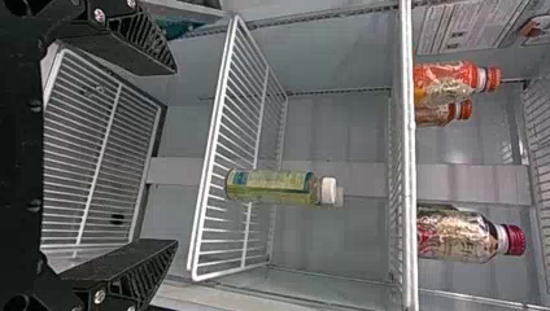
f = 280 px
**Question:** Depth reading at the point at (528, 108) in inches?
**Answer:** 23.9

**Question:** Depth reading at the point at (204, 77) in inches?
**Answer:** 29.5

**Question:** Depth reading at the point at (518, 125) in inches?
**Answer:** 24.9

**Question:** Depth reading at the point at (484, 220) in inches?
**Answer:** 14.1

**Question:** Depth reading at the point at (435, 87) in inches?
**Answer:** 16.9

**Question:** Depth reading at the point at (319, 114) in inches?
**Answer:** 30.5

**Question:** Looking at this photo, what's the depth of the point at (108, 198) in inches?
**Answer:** 29.8

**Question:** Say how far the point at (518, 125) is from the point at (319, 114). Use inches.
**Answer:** 17.9

